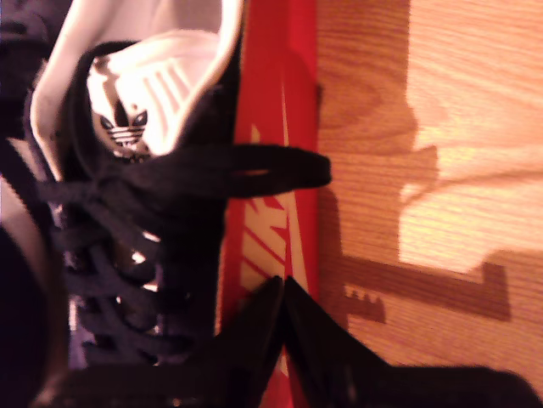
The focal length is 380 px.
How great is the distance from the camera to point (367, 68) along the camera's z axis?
0.603ft

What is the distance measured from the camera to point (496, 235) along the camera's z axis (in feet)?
0.484

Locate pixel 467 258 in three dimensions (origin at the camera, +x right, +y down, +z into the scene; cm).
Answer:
(7.4, 2.1, 15.1)

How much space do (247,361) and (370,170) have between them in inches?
4.66

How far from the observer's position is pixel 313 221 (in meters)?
0.176

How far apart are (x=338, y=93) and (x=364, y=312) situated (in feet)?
0.341

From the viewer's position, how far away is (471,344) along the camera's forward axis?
0.481 feet

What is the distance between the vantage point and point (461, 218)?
155 millimetres

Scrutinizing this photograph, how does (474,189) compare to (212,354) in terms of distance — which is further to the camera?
(474,189)

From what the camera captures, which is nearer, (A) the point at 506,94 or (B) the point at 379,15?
(A) the point at 506,94

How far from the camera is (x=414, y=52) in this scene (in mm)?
174

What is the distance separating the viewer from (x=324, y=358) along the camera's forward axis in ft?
0.264

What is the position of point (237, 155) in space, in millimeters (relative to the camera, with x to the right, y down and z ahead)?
(-11, -13, 104)

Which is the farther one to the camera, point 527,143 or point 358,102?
point 358,102

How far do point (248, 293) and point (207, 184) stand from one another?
0.034 meters

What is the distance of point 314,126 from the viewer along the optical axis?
18.5 centimetres
